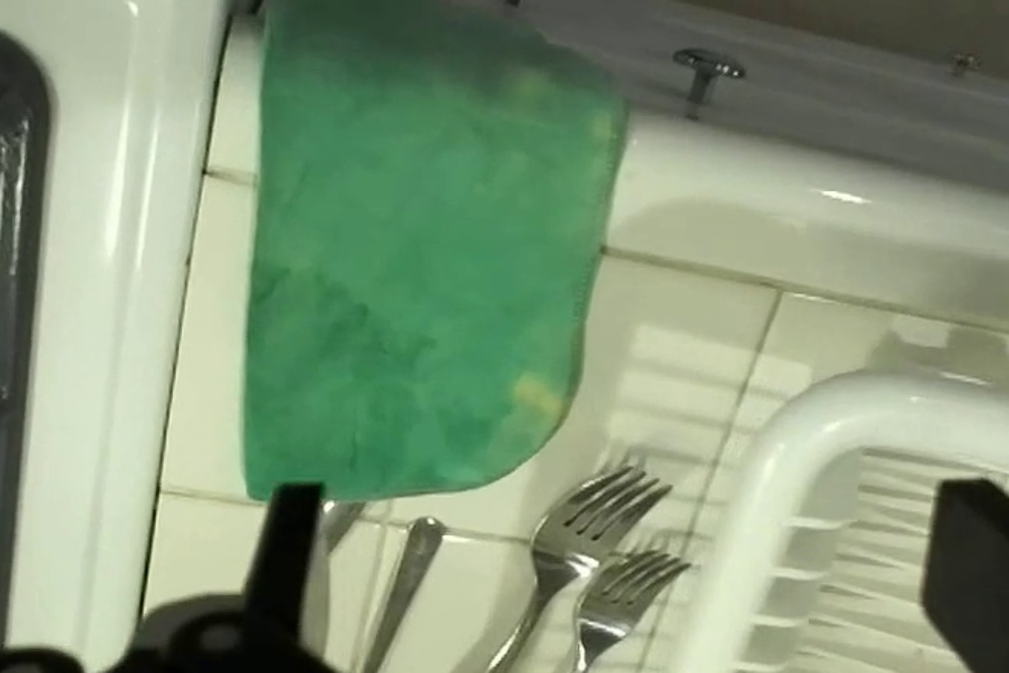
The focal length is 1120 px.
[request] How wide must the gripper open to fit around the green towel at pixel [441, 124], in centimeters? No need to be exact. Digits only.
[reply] 11
